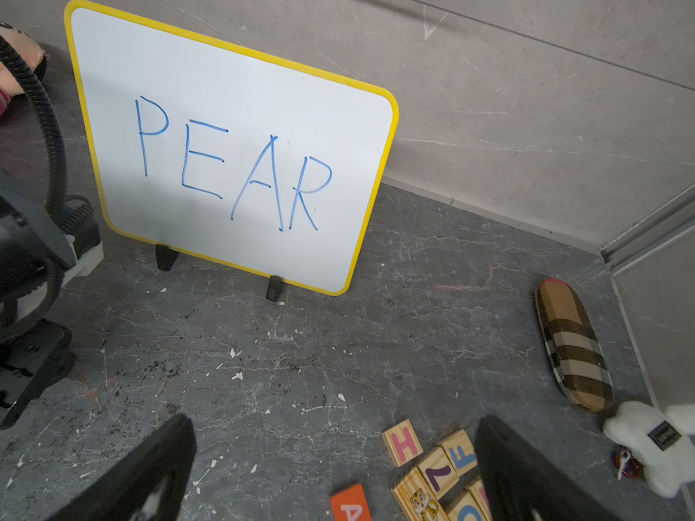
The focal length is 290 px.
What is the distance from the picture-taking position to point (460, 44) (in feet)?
1.244

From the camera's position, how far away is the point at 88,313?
308 mm

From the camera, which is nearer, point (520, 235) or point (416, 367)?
point (416, 367)

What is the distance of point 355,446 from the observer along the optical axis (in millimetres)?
293

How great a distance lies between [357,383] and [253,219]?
8.06 inches

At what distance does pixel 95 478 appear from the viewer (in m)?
0.241

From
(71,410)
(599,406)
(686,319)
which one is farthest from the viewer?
(686,319)

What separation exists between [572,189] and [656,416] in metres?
0.313

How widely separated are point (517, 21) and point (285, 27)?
0.976 feet

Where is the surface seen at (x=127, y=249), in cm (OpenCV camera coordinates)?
(-27.3, -1.3, 35.4)

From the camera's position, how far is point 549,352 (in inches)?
14.96

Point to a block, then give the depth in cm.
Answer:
[350,505], 25.5 cm

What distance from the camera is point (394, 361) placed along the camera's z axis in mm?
346

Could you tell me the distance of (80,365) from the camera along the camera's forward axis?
281 mm

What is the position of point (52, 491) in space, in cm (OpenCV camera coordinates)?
(-24.2, 17.7, 23.2)

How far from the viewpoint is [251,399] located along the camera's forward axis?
0.973 feet

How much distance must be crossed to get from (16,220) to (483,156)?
53.0 cm
